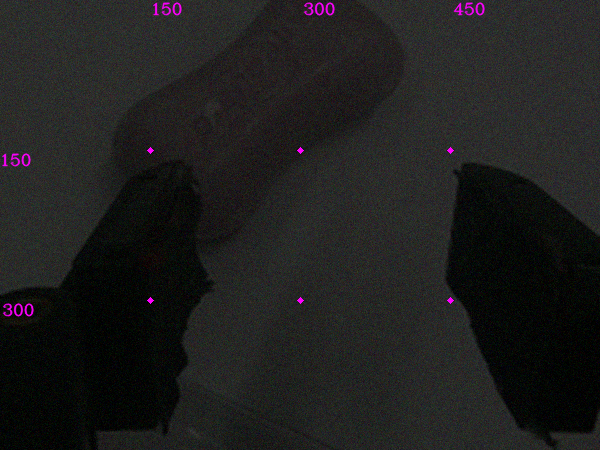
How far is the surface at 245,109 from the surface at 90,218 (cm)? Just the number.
6.4
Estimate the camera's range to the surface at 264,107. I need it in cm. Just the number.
16.6
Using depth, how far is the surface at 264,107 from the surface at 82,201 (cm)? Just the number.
7.0
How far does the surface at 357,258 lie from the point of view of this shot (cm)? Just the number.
18.1
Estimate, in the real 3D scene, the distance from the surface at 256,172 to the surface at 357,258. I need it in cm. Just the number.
4.1
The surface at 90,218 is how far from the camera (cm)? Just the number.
18.7
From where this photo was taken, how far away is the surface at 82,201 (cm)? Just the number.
18.9
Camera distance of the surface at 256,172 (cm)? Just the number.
16.7
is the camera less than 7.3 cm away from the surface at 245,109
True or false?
False
